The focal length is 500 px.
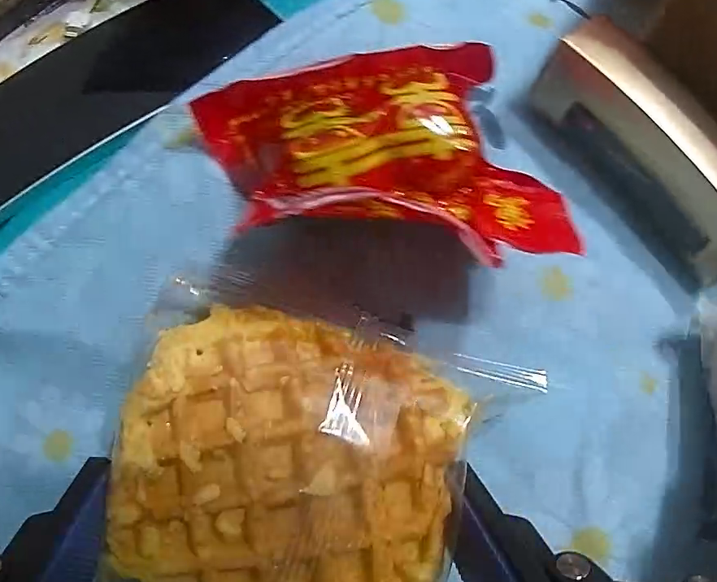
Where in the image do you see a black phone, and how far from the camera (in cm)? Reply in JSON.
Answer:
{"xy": [97, 97], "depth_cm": 16.0}

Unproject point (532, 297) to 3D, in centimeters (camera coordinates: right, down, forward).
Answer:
(5.5, 0.1, 15.1)

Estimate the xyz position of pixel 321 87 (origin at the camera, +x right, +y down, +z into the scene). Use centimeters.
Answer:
(-0.9, -6.0, 13.9)

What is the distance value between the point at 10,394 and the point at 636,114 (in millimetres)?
220

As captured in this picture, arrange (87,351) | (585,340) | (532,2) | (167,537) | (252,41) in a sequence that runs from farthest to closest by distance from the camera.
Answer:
(532,2)
(252,41)
(585,340)
(87,351)
(167,537)

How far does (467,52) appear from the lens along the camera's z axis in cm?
14.7

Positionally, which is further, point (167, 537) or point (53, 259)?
point (53, 259)

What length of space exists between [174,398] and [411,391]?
52 millimetres

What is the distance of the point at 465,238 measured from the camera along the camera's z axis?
0.11m

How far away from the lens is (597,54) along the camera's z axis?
147 millimetres

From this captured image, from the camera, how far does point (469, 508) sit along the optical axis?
0.10 m

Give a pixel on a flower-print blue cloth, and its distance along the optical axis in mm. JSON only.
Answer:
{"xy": [32, 349], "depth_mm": 125}

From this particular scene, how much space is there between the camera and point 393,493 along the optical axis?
97 mm

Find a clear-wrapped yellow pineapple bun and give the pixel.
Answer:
[284,480]

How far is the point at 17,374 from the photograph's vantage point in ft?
0.40

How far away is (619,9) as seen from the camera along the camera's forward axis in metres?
0.22

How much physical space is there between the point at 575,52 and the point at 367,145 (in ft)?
0.28

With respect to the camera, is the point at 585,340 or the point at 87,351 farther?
the point at 585,340

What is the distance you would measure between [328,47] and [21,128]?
0.402 feet

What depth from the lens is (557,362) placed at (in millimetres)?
144
